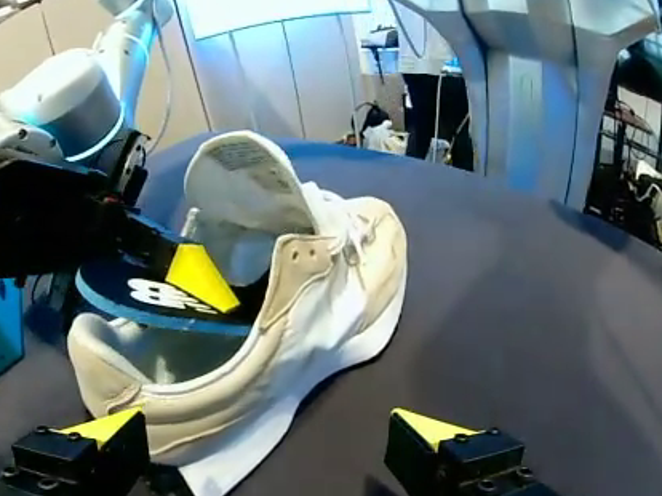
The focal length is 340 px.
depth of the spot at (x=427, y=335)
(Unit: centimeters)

About 24.9 cm

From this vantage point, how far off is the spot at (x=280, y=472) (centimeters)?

About 16.6 cm

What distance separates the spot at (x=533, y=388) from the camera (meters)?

About 0.196 m

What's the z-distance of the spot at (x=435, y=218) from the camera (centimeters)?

About 39.3 cm

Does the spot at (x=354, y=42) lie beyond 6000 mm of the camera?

No

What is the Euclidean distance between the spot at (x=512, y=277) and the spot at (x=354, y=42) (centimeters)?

About 309.2 cm

